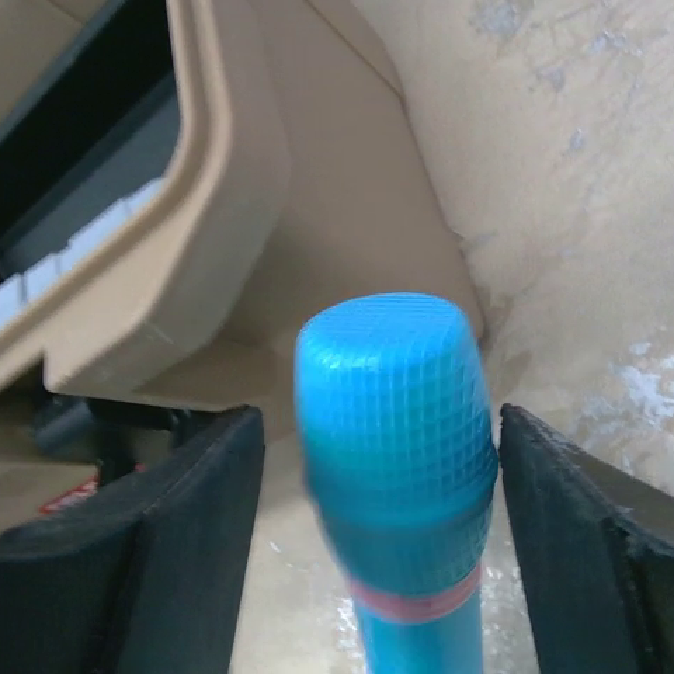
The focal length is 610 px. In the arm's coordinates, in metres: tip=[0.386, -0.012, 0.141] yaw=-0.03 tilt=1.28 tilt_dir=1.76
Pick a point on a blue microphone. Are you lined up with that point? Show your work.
Blue microphone: at (393, 400)
Where the gripper would land if lowered vertically: (378, 453)
Offset right in the image ≈ 0.023 m
Offset up in the image ≈ 0.003 m
Image right, in the arm's axes = (cos(yaw), sin(yaw)) = (cos(-0.03), sin(-0.03)) = (1.000, -0.030)
Image up, in the arm's axes = (-sin(yaw), cos(yaw)) = (0.030, 1.000)
Move = offset right × image right + offset up × image up = 0.023 × (1.000, -0.030) + 0.003 × (0.030, 1.000) = (0.023, 0.002) m
New position = tip + move = (0.386, -0.012) + (0.023, 0.002) = (0.409, -0.010) m
Distance to move = √(0.023² + 0.002²) = 0.023 m
Lined up (within 0.02 m)? 0.023 ≥ 0.02, so no
